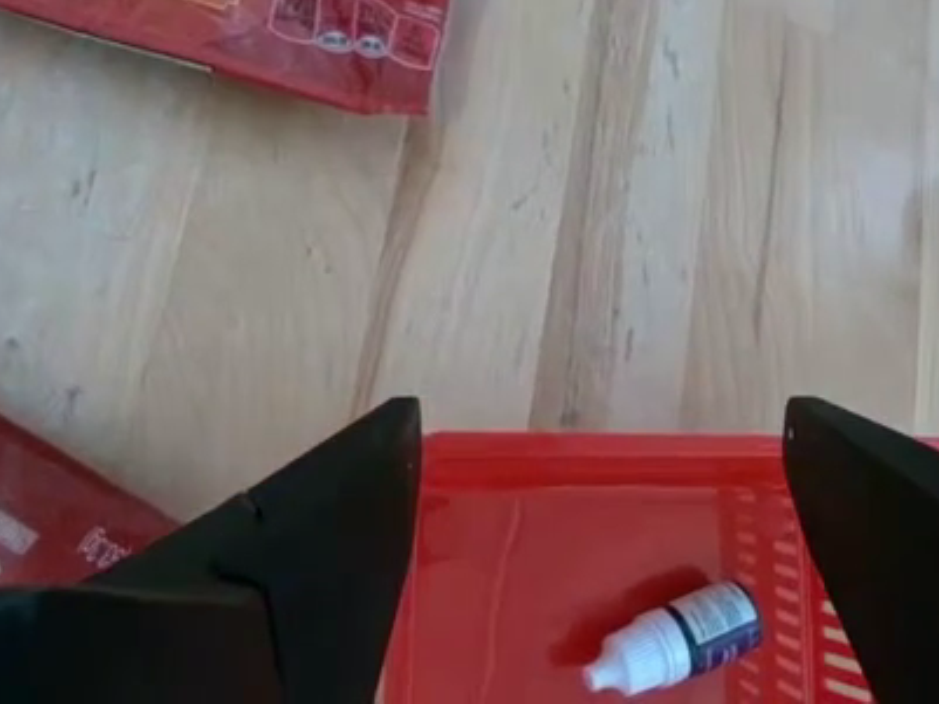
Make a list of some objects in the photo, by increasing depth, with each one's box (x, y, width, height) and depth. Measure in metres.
1. small white dropper bottle: [583, 582, 178, 115], 0.191 m
2. red plastic basket: [384, 433, 487, 271], 0.196 m

